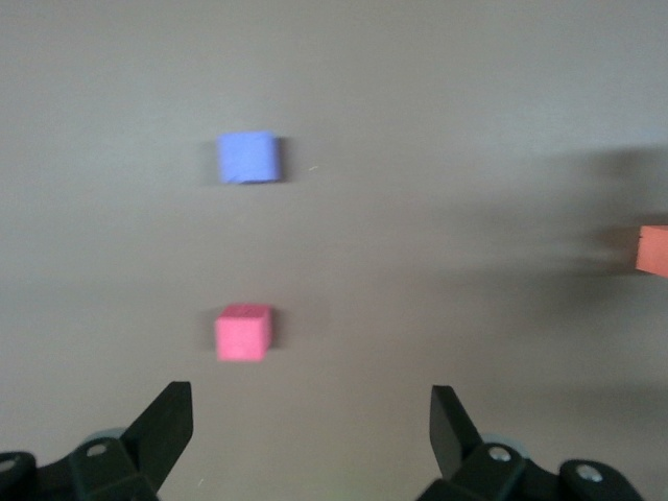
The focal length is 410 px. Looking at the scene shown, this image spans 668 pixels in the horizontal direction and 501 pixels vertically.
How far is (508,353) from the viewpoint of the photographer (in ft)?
1.978

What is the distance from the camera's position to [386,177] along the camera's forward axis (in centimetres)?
55.5

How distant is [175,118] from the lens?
54.0 cm

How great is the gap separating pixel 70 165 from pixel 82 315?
0.715ft

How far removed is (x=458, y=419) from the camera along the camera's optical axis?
123mm

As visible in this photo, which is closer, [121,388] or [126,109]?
[126,109]

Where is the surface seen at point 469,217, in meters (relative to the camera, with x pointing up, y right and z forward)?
(0.052, 0.184, 0.565)

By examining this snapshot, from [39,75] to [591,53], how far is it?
2.382 feet

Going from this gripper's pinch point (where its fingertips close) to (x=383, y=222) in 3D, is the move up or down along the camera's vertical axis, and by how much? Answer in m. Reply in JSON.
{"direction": "up", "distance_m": 0.107}

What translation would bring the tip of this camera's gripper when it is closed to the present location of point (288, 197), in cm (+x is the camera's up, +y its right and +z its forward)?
(14.1, -5.7, 39.6)

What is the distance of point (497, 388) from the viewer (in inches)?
24.16

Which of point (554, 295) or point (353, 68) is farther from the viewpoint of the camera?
point (554, 295)

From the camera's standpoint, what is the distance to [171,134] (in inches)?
21.42

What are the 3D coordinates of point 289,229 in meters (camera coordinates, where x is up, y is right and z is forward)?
(0.036, -0.067, 0.568)

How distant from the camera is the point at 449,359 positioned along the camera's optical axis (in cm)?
60.5

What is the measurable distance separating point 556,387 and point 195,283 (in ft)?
1.852

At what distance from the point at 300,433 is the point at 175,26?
0.605 meters

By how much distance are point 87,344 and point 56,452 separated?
197 millimetres

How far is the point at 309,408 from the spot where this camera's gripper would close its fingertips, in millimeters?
491

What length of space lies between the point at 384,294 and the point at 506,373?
0.225 meters

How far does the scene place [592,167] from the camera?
55.0 cm

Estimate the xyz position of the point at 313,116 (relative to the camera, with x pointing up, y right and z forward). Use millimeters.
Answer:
(185, -32, 539)

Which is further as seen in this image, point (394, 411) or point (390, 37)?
point (394, 411)

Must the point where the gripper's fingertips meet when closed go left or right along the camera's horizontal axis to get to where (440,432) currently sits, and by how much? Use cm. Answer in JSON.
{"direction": "right", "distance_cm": 4.6}

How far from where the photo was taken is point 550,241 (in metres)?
0.570
